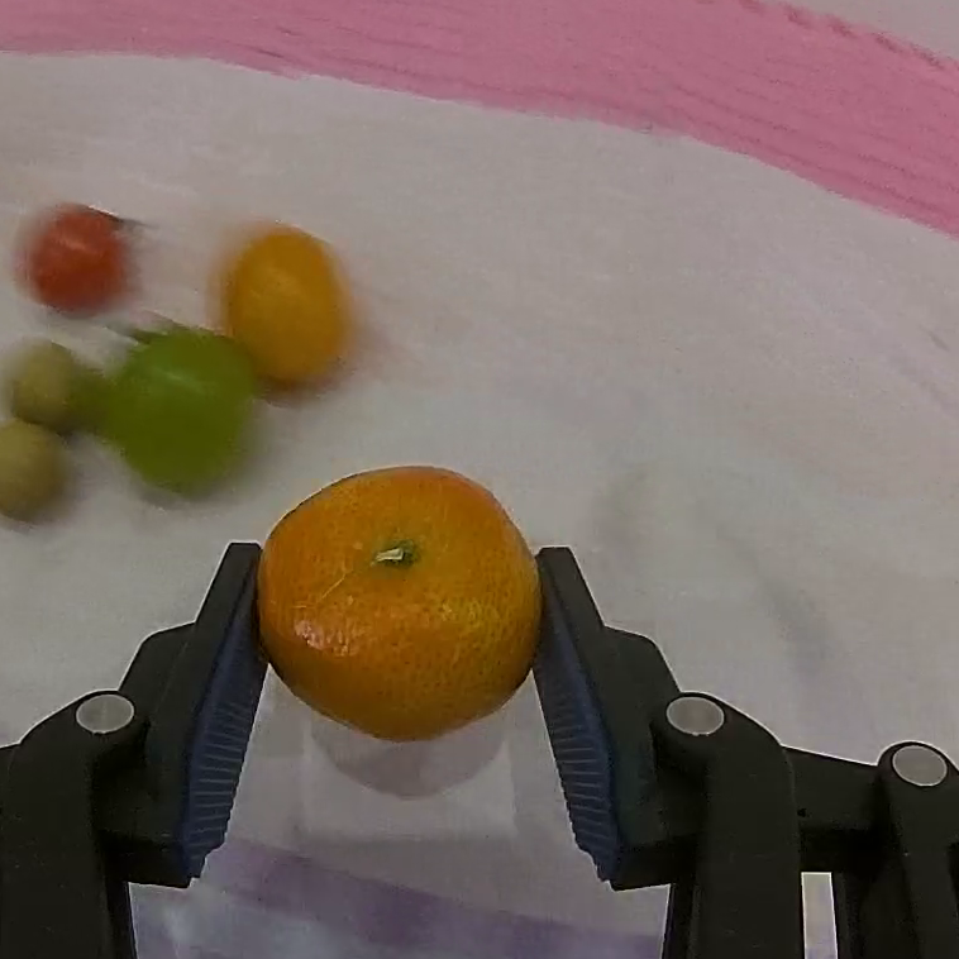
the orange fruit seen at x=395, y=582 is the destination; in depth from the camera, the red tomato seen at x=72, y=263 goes closer
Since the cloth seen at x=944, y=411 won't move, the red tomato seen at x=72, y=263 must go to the right in the image to meet it.
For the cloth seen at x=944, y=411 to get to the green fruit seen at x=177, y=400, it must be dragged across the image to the left.
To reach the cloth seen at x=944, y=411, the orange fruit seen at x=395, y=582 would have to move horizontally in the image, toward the right.
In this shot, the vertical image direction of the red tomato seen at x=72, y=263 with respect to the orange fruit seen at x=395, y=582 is up.
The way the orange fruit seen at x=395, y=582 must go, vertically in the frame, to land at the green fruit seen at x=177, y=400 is up.
